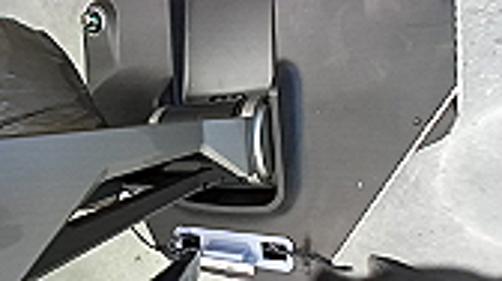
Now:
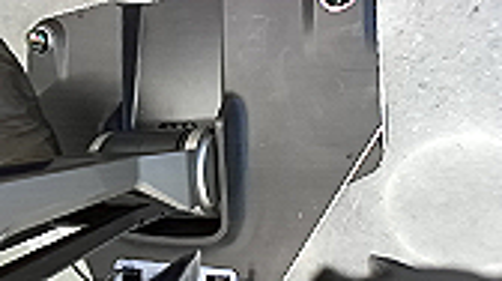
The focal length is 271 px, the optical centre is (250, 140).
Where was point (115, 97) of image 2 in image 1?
[165, 72]
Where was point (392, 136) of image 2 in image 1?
[462, 100]
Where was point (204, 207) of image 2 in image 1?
[261, 176]
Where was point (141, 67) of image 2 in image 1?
[189, 39]
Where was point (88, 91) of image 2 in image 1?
[141, 67]
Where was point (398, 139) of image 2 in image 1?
[467, 104]
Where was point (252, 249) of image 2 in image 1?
[308, 219]
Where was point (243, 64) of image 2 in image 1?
[295, 28]
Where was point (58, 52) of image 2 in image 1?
[111, 31]
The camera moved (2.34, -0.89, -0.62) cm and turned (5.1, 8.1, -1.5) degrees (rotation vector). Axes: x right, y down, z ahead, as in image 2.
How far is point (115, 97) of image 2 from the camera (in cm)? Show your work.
Same point in image 1: (165, 72)
Lens distortion: small
Corrected for the turn = (165, 72) rotated by (-5.1, -8.1, 1.5) degrees = (124, 91)
Parallax in x = 124 - 115 = 9 px, too small to triangulate
Depth ≈ 47.7 cm
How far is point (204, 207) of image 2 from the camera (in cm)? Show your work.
Same point in image 1: (261, 176)
Lens distortion: small
Corrected for the turn = (261, 176) rotated by (-5.1, -8.1, 1.5) degrees = (221, 201)
Parallax in x = 221 - 204 = 17 px
Pixels from centre = 221 - 250 = -29 px
Depth = (focal length × move right - pixels from centre × move ahead) / parallax = (271 × 2.34 - (-29) × (-0.62)) / 17 = (634.14 - 17.98) / 17 = 616.16 / 17 = 36.2 cm
